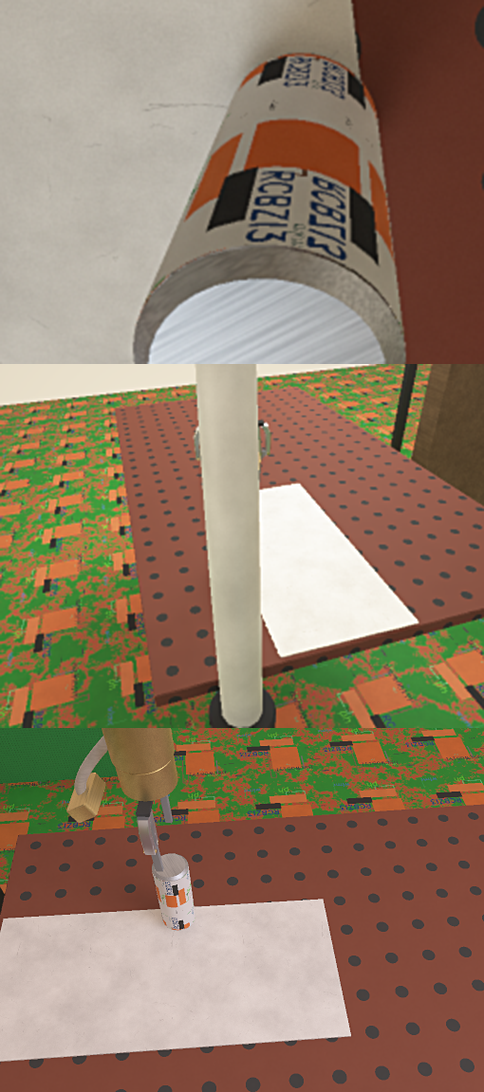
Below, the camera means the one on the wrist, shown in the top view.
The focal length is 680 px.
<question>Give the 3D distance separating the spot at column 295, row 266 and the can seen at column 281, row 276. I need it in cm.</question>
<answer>0.3 centimeters.</answer>
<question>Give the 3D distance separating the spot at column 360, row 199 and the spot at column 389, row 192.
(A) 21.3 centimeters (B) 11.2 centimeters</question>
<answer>(B) 11.2 centimeters</answer>
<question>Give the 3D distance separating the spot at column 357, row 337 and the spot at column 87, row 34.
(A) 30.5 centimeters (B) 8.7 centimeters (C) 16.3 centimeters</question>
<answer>(C) 16.3 centimeters</answer>
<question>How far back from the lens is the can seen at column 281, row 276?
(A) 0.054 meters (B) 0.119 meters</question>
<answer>(B) 0.119 meters</answer>
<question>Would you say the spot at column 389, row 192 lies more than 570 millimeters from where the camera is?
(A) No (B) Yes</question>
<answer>(A) No</answer>
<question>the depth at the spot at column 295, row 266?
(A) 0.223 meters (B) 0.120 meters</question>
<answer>(B) 0.120 meters</answer>
